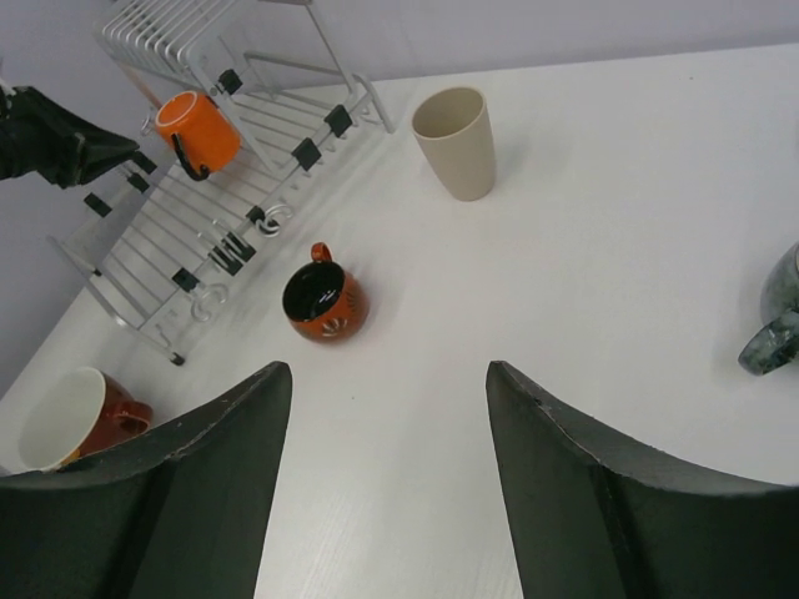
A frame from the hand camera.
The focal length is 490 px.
Input: Turn this picture through a half turn: is the dark mug at (772, 348) then on the left or right of it?
Output: Left
Input: If someone pokes the right side of the orange mug at (322, 318) from the camera's perspective, does it slide closer or farther with respect to the dark mug at (772, 348)?
Output: Farther
